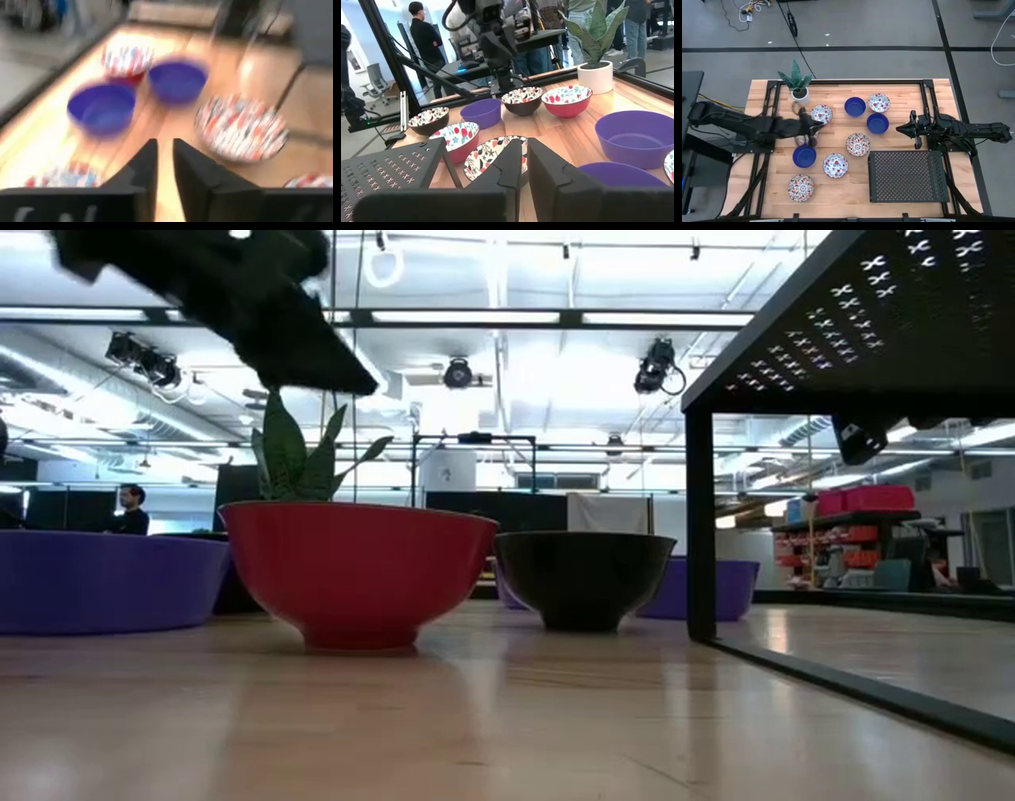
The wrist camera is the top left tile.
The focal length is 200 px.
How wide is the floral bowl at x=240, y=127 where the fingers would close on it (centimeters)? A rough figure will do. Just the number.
12
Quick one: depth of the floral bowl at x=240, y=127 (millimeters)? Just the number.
327
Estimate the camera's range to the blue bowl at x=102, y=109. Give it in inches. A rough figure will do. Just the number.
15
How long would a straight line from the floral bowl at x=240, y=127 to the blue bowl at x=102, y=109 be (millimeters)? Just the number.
249
